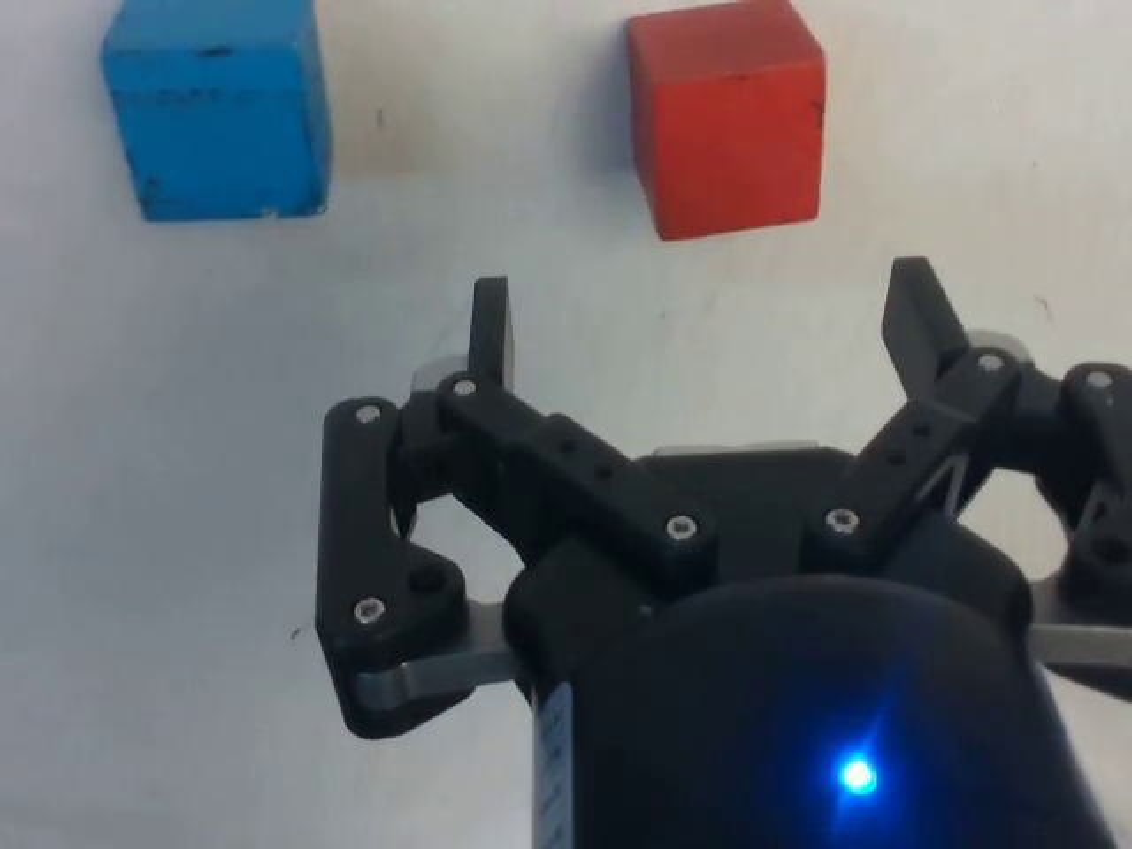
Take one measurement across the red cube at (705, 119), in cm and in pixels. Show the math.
Actual span ≈ 5.8 cm
Opposite edges: (633, 124), (824, 111)
Span in the image = sqrt((824 - 633)^2 + (124 - 111)^2) = 191 px
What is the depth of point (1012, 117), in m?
0.362
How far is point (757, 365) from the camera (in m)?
0.419
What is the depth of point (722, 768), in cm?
10.4
